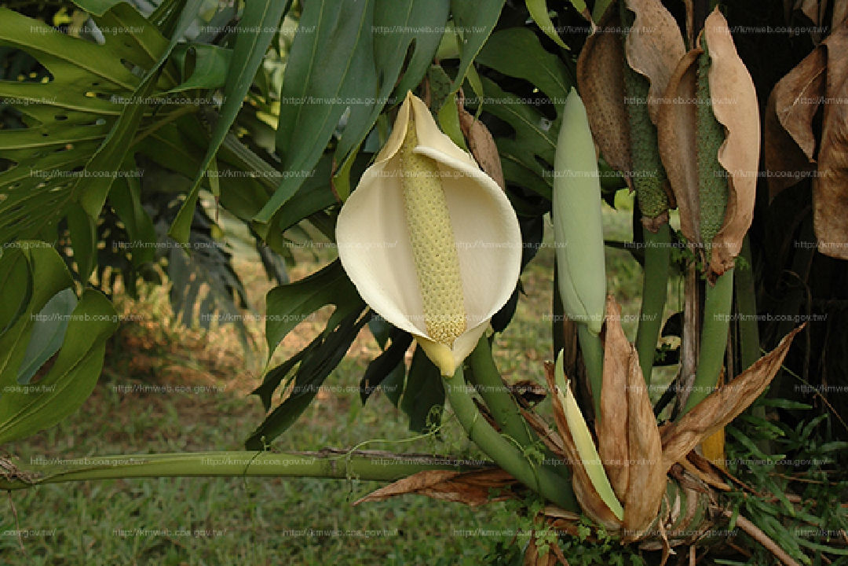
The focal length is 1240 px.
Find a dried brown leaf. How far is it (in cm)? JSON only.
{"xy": [737, 137], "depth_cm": 103.9}
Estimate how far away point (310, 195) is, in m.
1.230
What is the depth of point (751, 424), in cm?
129.2
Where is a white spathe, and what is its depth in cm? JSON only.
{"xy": [392, 243], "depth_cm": 110.4}
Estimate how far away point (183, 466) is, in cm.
119.5
